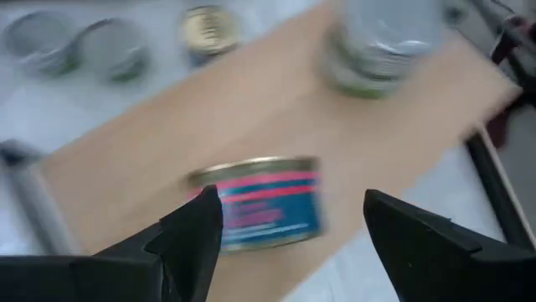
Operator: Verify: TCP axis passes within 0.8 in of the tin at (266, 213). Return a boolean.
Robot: False
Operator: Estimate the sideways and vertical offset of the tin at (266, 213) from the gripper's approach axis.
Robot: 15 mm left / 38 mm down.
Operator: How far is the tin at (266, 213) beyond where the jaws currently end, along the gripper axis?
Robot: Roughly 48 mm.
